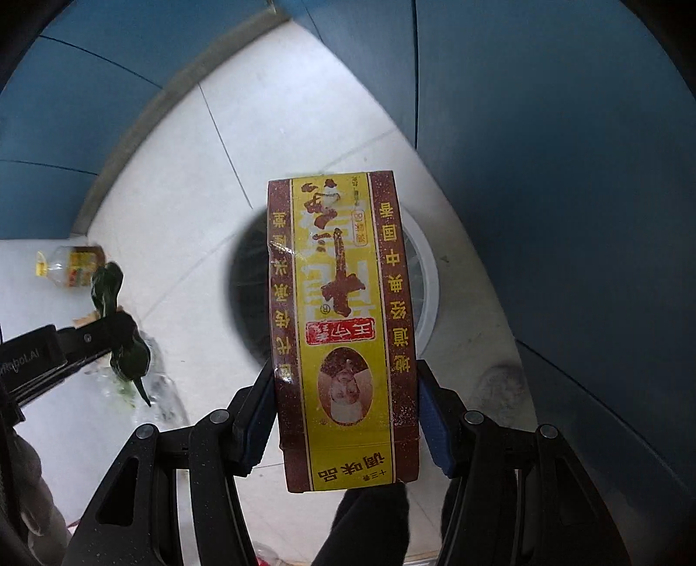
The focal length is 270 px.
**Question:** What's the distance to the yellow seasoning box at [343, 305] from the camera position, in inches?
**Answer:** 4.0 in

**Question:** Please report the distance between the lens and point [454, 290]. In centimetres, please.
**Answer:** 48.7 cm

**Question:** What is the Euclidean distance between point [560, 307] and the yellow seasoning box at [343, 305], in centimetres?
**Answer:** 20.4 cm

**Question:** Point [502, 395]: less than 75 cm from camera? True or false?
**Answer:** true

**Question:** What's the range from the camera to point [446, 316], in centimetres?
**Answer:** 49.5 cm

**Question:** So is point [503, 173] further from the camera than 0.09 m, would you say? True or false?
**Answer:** true

